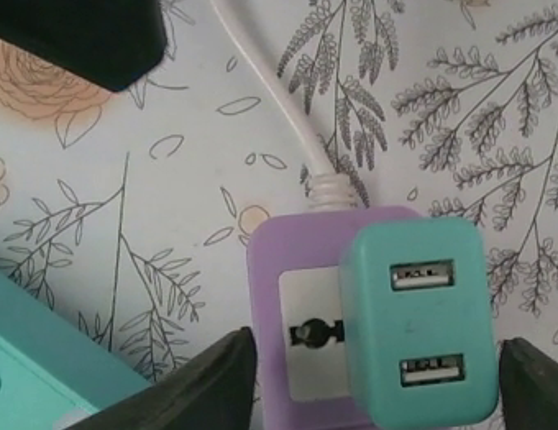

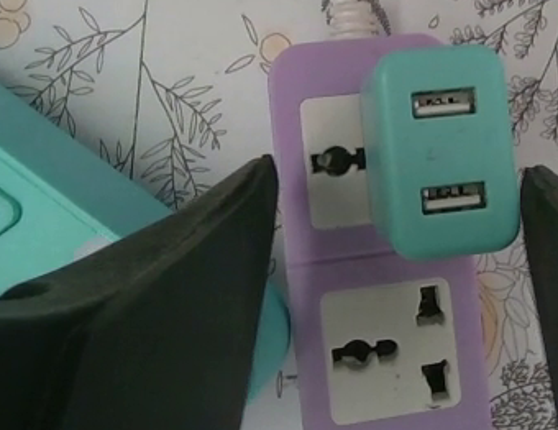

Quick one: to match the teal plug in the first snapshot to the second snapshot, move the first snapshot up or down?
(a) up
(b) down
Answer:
(a) up
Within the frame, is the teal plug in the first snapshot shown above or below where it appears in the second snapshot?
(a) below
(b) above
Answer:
(a) below
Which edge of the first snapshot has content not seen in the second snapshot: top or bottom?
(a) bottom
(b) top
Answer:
(b) top
